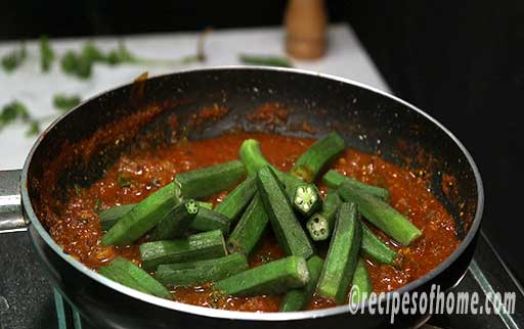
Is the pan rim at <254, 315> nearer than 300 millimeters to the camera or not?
no
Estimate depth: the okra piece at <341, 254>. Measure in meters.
0.612 meters
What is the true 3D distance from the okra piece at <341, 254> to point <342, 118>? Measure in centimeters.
15.2 centimeters
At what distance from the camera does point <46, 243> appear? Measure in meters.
0.562 meters
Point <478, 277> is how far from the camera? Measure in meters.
0.665 meters
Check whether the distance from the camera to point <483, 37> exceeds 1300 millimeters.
no
